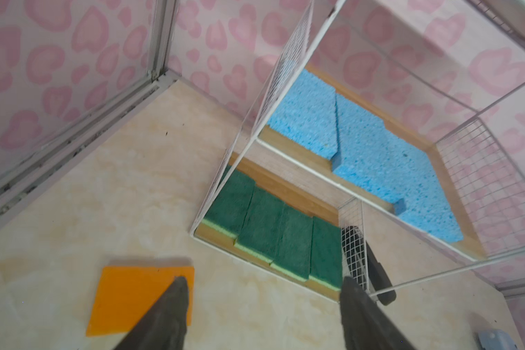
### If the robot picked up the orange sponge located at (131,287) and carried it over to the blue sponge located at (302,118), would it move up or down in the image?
up

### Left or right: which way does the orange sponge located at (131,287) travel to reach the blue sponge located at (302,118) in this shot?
right

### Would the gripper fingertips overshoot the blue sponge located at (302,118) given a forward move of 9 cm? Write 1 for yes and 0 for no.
0

